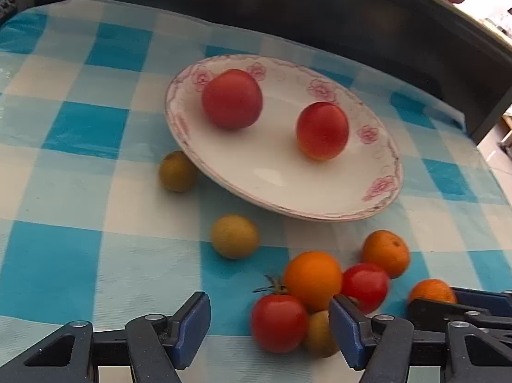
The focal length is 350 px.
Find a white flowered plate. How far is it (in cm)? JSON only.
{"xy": [259, 162], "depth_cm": 24.4}
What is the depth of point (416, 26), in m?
0.32
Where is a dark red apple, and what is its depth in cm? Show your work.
Location: (321, 123)
Opposite edges: (322, 101), (322, 160)
Apparent size = 160 - 101 = 59 px
Actual size ≈ 4.4 cm
Distance = focal length * actual size / apparent size = 350 * 4.4 / 59 = 26.1 cm
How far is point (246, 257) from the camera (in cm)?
19.5
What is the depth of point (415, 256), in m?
0.25
